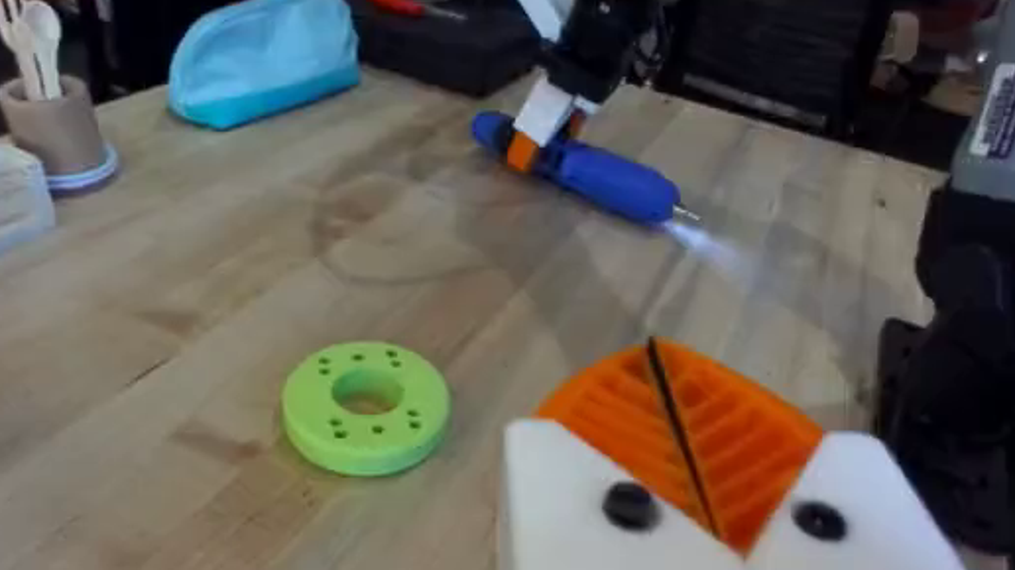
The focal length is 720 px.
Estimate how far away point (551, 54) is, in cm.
56.7
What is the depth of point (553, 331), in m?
0.480
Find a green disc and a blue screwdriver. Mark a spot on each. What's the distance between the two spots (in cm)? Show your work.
Green disc: pixel (364, 390), depth ≈ 40.3 cm
Blue screwdriver: pixel (608, 179), depth ≈ 61.7 cm
Gap in the image plane ≈ 24.3 cm
Depth gap = 61.7 − 40.3 = 21.4 cm
Total distance = √(gap in the image plane² + depth gap²) = √(24.3² + 21.4²) = 32.4 cm
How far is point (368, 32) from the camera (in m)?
0.826
